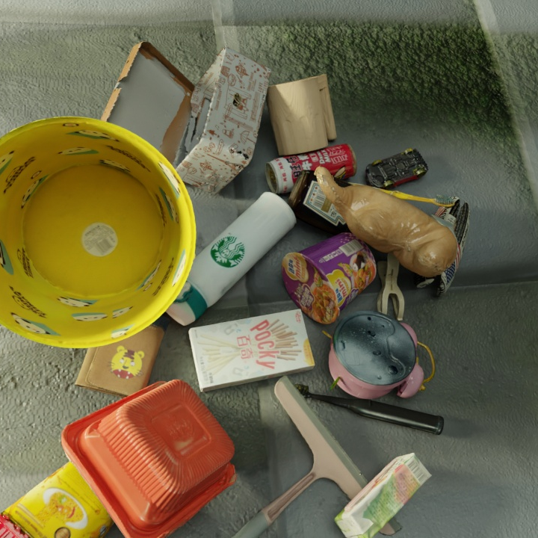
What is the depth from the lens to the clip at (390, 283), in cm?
100.1
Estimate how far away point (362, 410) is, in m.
0.917
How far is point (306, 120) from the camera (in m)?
1.013
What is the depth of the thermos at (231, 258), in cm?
94.9
